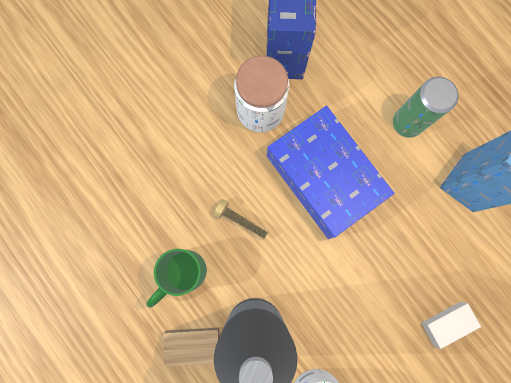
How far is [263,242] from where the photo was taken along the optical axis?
0.724 metres

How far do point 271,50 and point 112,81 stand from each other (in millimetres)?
283

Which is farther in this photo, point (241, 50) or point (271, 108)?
point (241, 50)

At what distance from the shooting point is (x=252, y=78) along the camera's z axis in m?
0.628

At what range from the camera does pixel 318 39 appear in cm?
77.7

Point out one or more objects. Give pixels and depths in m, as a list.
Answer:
- bolt [237,219]: 0.709 m
- jar [261,93]: 0.625 m

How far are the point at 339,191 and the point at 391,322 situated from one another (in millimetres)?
225

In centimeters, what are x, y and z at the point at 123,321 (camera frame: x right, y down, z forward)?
(-20.6, 20.2, 70.5)

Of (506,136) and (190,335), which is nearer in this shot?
(506,136)

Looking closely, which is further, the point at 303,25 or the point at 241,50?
the point at 241,50

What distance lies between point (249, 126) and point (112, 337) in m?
0.395

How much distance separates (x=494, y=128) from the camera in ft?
2.475

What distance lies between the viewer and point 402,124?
0.717 metres

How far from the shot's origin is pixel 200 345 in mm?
674

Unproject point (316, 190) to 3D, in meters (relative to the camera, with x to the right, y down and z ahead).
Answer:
(0.091, -0.002, 0.672)

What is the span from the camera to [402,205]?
734mm

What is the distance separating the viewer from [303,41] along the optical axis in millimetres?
635

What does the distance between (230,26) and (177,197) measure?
30.8 centimetres
